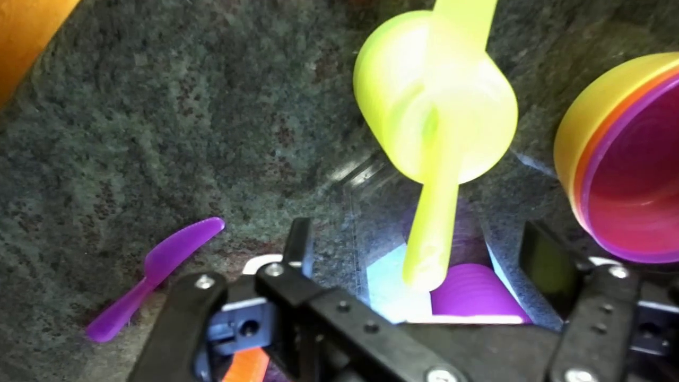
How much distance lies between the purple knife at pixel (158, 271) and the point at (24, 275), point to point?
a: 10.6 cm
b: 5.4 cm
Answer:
a
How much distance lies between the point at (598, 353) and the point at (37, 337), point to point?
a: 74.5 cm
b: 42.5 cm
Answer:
b
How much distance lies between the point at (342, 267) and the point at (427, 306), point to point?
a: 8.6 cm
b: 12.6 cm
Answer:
a
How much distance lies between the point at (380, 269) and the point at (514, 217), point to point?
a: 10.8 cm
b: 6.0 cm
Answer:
a
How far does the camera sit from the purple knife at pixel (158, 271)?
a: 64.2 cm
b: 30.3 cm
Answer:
b
